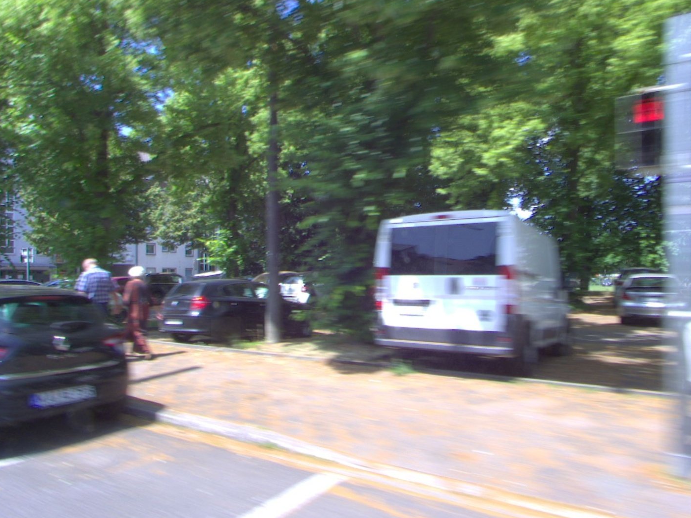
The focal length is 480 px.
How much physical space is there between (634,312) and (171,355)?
11.9m

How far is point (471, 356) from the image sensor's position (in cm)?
694

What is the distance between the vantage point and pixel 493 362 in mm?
6784

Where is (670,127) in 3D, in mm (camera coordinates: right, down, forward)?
(2360, -917, 3443)

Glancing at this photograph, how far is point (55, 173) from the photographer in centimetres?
1402

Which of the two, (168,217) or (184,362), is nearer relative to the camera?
(184,362)

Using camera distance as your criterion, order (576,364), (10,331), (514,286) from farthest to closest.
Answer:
(576,364)
(514,286)
(10,331)

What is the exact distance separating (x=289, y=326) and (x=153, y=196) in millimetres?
26989

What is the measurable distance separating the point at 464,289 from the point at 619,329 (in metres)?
8.70

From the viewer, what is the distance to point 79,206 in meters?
13.2

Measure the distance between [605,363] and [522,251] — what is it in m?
3.48

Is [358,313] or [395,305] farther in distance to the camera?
[358,313]

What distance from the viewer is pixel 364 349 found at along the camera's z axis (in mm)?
8480

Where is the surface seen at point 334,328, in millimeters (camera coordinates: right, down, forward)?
(-187, 1174, 8494)

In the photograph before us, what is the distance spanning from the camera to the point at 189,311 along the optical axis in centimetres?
1026

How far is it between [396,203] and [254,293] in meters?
5.07

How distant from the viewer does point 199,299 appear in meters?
10.3

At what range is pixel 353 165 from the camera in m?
7.42

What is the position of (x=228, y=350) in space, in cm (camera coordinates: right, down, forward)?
(-219, 165, 906)

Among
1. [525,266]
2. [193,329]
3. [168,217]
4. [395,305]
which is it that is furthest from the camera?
[168,217]

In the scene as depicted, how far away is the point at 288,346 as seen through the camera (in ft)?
33.8

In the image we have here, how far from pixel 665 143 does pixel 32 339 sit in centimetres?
543

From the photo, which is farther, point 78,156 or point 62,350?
point 78,156
